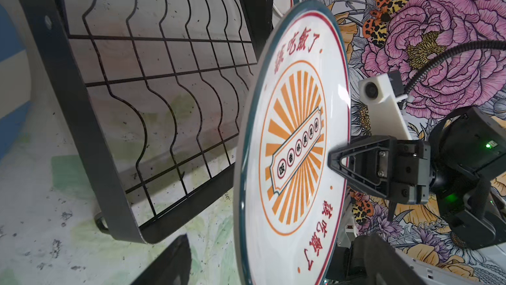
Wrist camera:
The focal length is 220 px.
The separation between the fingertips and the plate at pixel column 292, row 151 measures 76 millimetres.
